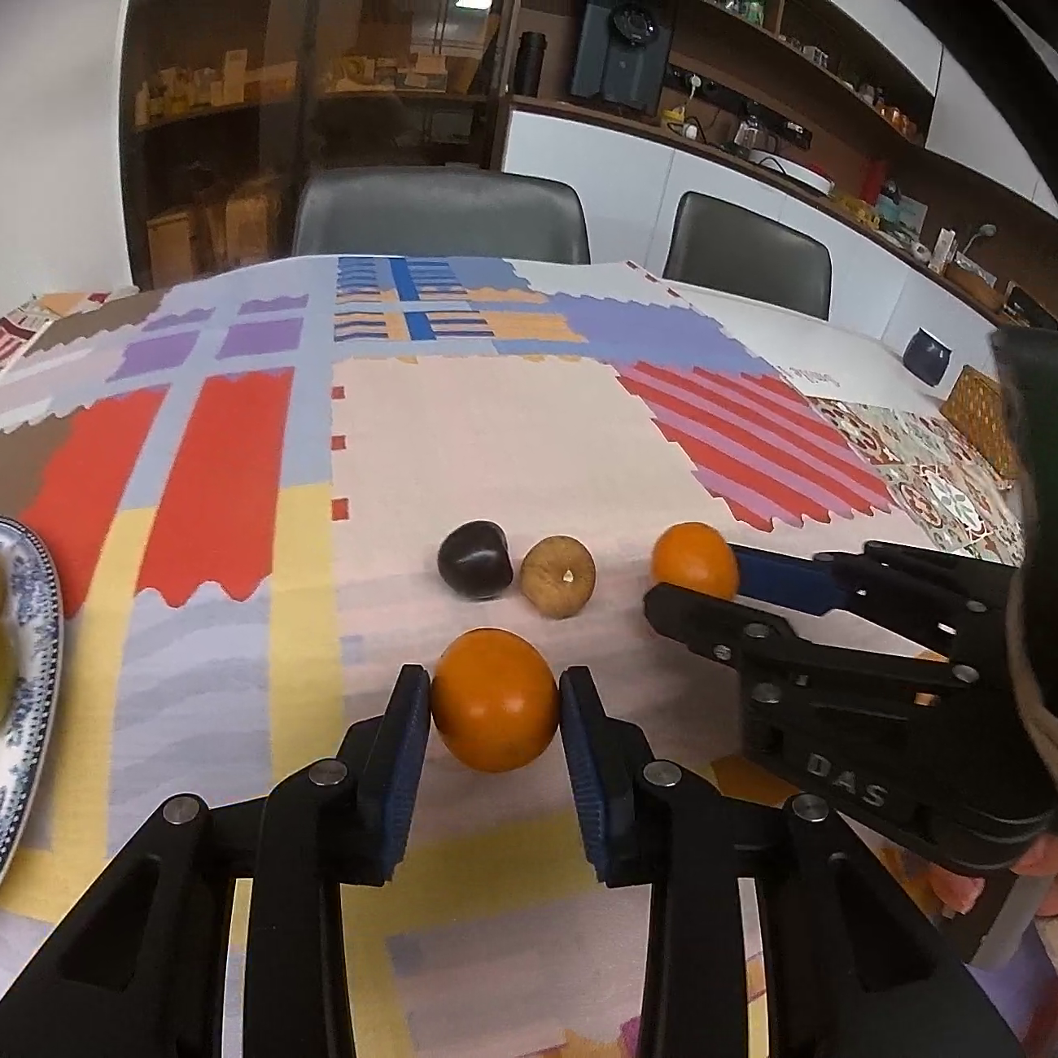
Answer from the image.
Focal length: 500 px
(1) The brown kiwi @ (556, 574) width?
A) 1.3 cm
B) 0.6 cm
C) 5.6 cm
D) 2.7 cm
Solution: D
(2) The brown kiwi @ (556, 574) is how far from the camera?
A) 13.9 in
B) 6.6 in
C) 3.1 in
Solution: B
